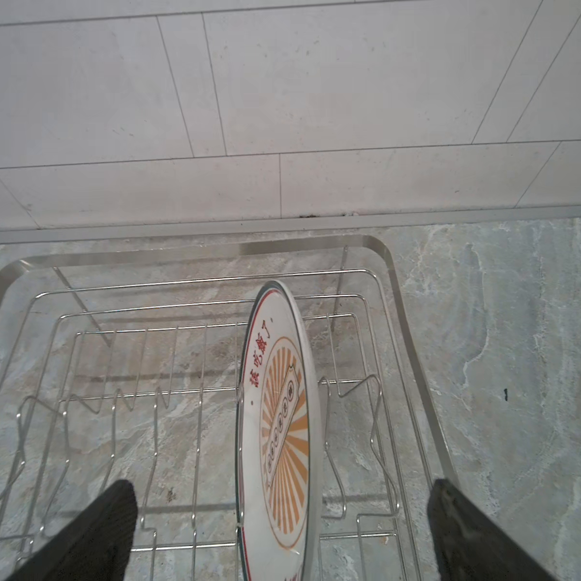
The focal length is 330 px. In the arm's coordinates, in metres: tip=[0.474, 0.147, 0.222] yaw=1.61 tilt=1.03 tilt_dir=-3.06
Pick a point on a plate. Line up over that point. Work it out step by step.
Plate: at (278, 418)
Where the gripper would land: (282, 515)
Gap right in the picture: about -0.001 m
Gap up in the picture: about 0.049 m
Picture right, in the arm's axes = (cos(yaw), sin(yaw)) = (cos(1.61), sin(1.61)) = (-0.039, 0.999)
Picture up, in the arm's axes = (-sin(yaw), cos(yaw)) = (-0.999, -0.039)
Move = gap right * picture right + gap up * picture up = -0.001 * (-0.039, 0.999) + 0.049 * (-0.999, -0.039) = (-0.049, -0.003) m
Goal = tip + move = (0.474, 0.147) + (-0.049, -0.003) = (0.425, 0.144) m
Length of the move = sqrt((-0.049)^2 + (-0.003)^2) = 0.049 m
Lined up already (within 0.02 m)? 0.049 >= 0.02, so no
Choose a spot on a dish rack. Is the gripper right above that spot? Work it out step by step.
Dish rack: at (114, 394)
Where the gripper would land: (282, 515)
Gap right in the picture: about -0.166 m
Gap up in the picture: about 0.102 m
Picture right, in the arm's axes = (cos(yaw), sin(yaw)) = (cos(1.61), sin(1.61)) = (-0.039, 0.999)
Picture up, in the arm's axes = (-sin(yaw), cos(yaw)) = (-0.999, -0.039)
Move = gap right * picture right + gap up * picture up = -0.166 * (-0.039, 0.999) + 0.102 * (-0.999, -0.039) = (-0.095, -0.170) m
Goal = tip + move = (0.474, 0.147) + (-0.095, -0.170) = (0.379, -0.023) m
Length of the move = sqrt((-0.095)^2 + (-0.170)^2) = 0.195 m
Lined up (within 0.02 m)? 0.195 >= 0.02, so no
